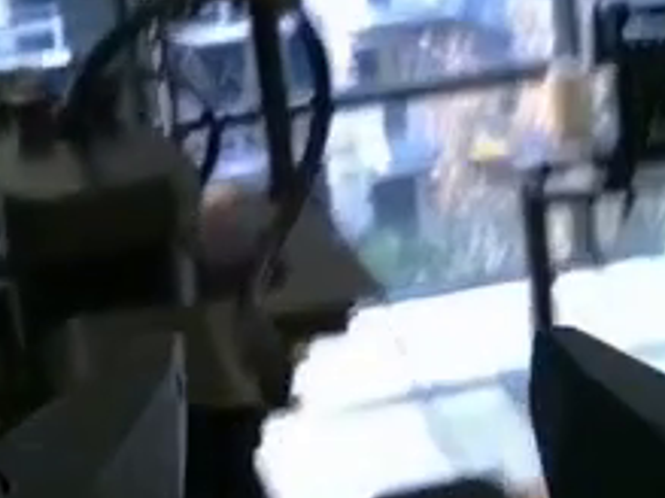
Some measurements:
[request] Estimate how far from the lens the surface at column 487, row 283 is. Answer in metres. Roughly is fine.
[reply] I'd estimate 3.97 metres.
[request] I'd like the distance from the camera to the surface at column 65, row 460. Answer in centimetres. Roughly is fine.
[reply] Around 7 centimetres.
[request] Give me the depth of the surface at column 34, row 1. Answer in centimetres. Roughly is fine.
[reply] Roughly 344 centimetres.
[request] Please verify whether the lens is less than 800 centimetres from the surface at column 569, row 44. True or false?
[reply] true
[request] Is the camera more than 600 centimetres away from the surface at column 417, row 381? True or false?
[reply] false
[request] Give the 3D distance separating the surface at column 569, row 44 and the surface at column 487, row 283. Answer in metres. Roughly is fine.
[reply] Around 0.99 metres, point to point.
